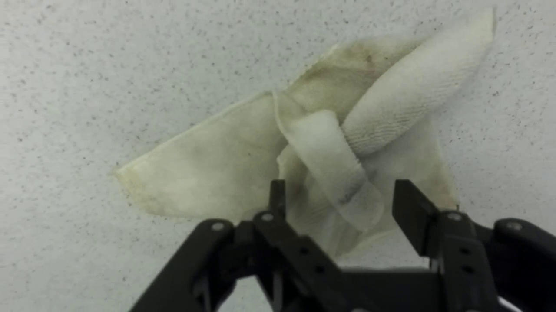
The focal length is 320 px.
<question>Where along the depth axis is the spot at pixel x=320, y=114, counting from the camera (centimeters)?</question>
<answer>17.3</answer>
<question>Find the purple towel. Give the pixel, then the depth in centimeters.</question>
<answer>can't see any purple towel</answer>
